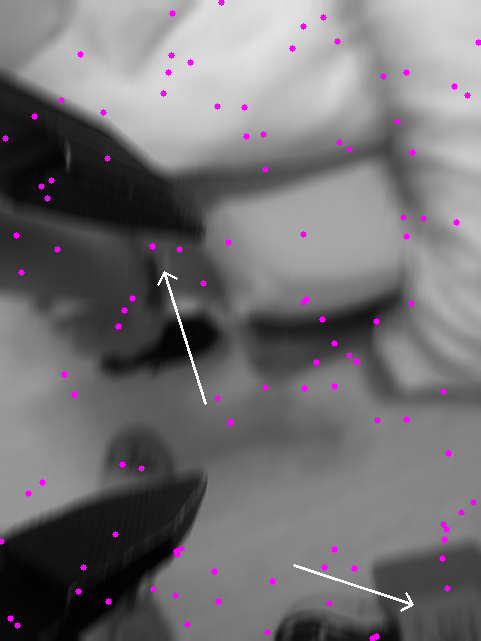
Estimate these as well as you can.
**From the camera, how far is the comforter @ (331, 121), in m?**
0.269 m

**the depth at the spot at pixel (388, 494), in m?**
0.700 m

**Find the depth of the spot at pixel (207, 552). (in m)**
0.700 m

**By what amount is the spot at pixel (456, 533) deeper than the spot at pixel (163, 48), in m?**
0.422 m

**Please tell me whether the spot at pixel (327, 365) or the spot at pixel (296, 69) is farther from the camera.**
the spot at pixel (327, 365)

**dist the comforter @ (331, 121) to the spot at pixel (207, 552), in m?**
0.694 m

